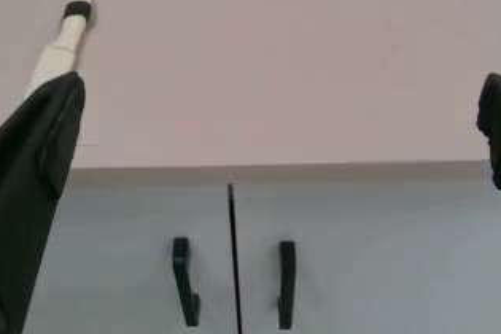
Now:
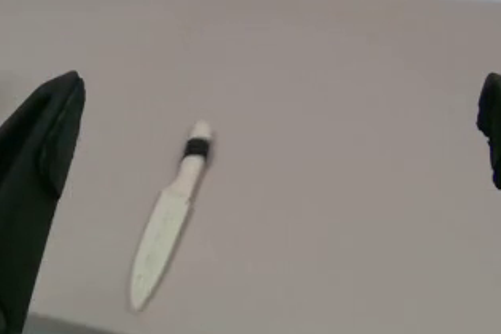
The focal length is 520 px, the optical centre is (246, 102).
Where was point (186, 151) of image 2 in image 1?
[67, 13]
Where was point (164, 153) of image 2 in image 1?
[43, 21]
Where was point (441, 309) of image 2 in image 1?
[339, 94]
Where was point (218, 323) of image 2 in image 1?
[120, 143]
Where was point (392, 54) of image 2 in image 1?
out of view
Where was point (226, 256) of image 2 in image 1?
[121, 90]
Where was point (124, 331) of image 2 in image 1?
hidden
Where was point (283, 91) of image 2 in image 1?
out of view
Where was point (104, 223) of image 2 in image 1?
out of view
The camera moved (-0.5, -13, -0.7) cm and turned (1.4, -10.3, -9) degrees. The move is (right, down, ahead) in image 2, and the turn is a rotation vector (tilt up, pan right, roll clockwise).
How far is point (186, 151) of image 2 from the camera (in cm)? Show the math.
In image 1: (67, 13)
Lens distortion: small
Without the rotation = (67, 13) rotated by (-1.4, 10.3, 9) degrees = (181, 11)
Shift in y = 11 - 151 = -140 px
Pixels from centre = 11 - 102 = -91 px
Depth = (focal length · move down - pixels from centre · move ahead) / shift = (520 · (-13) - (-91) · (-0.7)) / (-140) = (-6760 - 63.7) / (-140) = -6823.7 / (-140) = 48.7 cm
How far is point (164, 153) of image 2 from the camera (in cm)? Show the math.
In image 1: (43, 21)
Lens distortion: small
Without the rotation = (43, 21) rotated by (-1.4, 10.3, 9) degrees = (158, 16)
Shift in y = 16 - 153 = -137 px
Pixels from centre = 16 - 102 = -86 px
Depth = (focal length · move down - pixels from centre · move ahead) / shift = (520 · (-13) - (-86) · (-0.7)) / (-137) = (-6760 - 60.2) / (-137) = -6820.2 / (-137) = 49.8 cm
